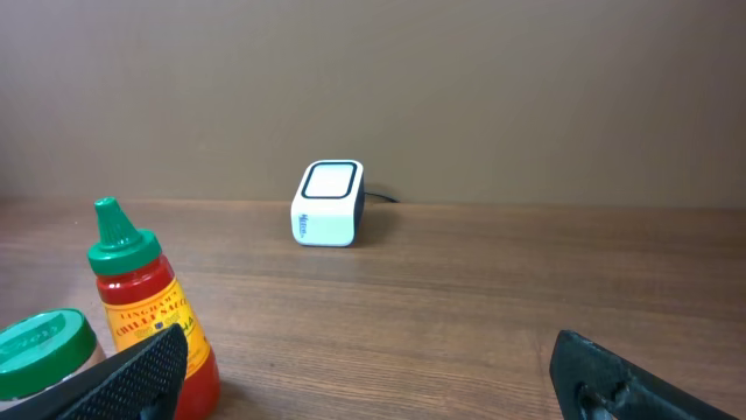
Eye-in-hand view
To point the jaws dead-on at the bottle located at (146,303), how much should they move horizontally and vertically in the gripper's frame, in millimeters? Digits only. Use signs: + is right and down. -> -145, 85
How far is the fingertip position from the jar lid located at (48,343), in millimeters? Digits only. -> 287
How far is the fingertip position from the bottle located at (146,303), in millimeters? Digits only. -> 207
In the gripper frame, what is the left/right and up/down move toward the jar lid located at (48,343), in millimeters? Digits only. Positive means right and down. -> -226, 124
